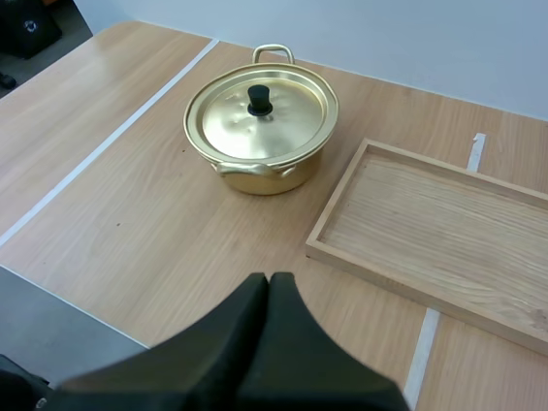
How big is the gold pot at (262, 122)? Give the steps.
True span ≈ 16.2 cm
Edges: (224, 75), (313, 173)
Span in pixels = √((313 − 224)² + (173 − 75)²) = 132 px
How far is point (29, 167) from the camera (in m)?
0.471
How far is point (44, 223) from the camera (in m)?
0.418
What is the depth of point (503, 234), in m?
0.381
